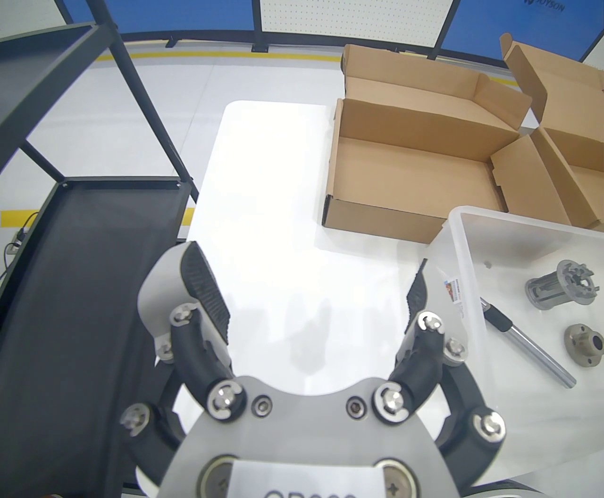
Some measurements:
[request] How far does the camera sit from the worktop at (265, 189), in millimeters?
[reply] 358 mm.
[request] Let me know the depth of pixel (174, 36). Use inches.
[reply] 66.5 in.
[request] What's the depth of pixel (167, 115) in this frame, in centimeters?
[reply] 146.1 cm.
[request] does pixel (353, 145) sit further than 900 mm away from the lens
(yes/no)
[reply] No.
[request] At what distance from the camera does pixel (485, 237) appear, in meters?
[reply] 0.265 m.
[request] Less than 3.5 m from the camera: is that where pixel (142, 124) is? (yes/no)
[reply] Yes.
